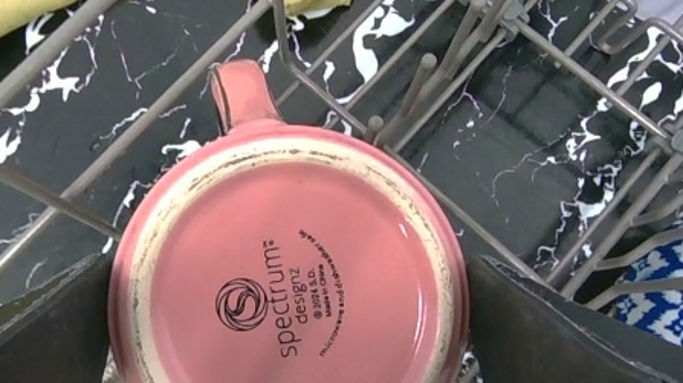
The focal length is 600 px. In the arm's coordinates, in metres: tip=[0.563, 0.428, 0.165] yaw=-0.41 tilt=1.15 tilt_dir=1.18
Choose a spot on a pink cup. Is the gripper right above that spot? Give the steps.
Pink cup: at (286, 292)
Spot straight below the gripper: (287, 269)
Offset right in the image ≈ 0.000 m
Offset up in the image ≈ -0.007 m
Image right, in the arm's axes = (cos(yaw), sin(yaw)) = (cos(-0.41), sin(-0.41)) = (0.917, -0.399)
Image up, in the arm's axes = (-sin(yaw), cos(yaw)) = (0.399, 0.917)
Move = offset right · image right + offset up · image up = 0.000 · (0.917, -0.399) + (-0.007) · (0.399, 0.917) = (-0.003, -0.006) m
Target = tip + move = (0.563, 0.428) + (-0.003, -0.006) = (0.560, 0.422) m
Length of the move = √((-0.003)² + (-0.006)²) = 0.007 m
Lined up (within 0.02 m)? 0.007 < 0.02, so yes
